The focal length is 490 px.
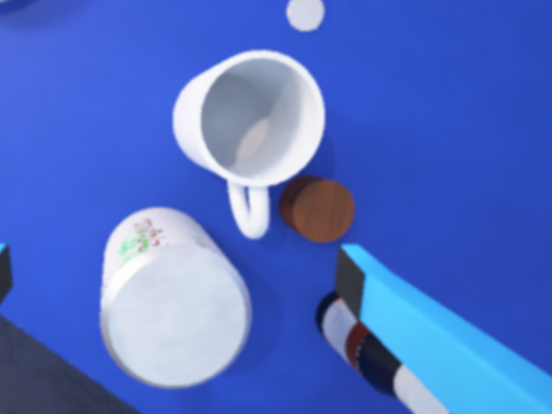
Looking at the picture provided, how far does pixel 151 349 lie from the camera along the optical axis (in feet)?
0.75

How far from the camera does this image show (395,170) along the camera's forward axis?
0.38m

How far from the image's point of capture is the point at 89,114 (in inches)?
11.92

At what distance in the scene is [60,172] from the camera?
30.2cm

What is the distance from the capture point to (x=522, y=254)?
422mm

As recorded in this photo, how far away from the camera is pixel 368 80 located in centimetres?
36.0

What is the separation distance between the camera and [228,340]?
0.790 ft
